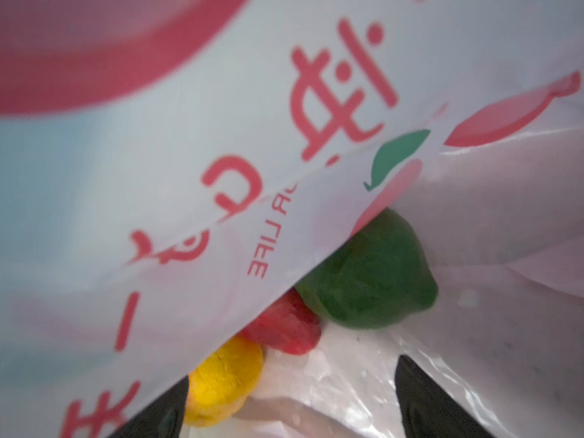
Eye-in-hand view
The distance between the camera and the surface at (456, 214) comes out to 0.148 m.
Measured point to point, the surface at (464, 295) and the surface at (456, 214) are 0.043 m apart.
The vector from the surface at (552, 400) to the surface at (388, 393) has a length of 0.072 m.
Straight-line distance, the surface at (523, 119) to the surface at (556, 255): 0.071 m.
